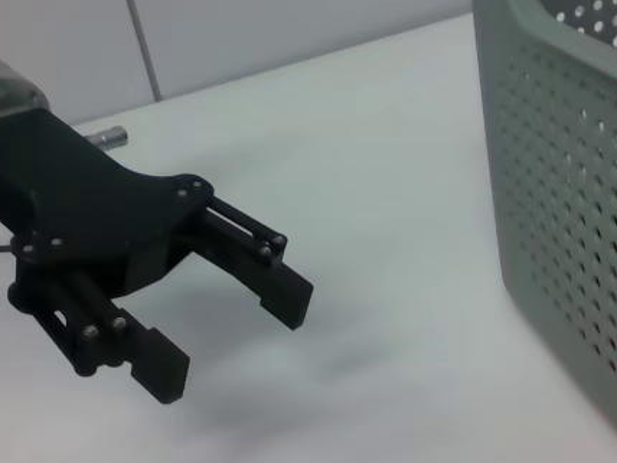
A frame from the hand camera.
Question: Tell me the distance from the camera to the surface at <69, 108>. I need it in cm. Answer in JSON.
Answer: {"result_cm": 71.2}

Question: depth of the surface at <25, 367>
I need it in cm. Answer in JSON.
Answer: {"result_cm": 45.1}

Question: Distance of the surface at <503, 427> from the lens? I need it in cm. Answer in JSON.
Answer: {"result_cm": 35.8}

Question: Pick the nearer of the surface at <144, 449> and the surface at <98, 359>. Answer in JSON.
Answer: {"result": "surface at <98, 359>"}

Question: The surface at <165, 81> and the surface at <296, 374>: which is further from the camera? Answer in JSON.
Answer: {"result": "surface at <165, 81>"}

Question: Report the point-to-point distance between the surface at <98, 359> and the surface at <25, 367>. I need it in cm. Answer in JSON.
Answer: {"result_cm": 17.1}

